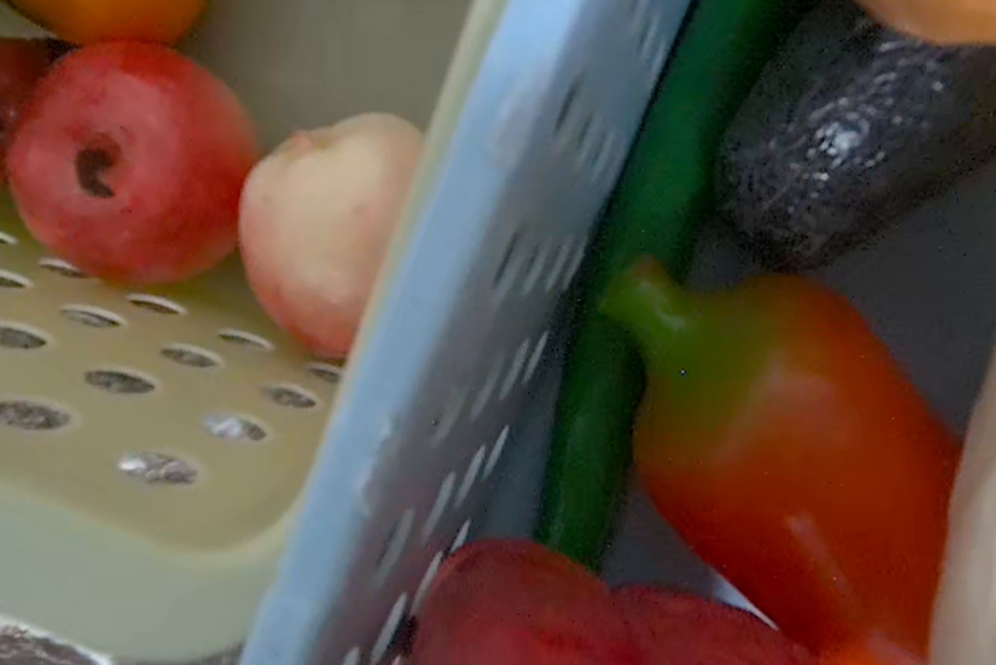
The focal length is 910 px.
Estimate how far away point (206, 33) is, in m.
0.155
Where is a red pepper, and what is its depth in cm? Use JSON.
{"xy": [796, 450], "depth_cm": 11.9}
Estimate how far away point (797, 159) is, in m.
0.123
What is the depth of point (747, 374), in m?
0.122
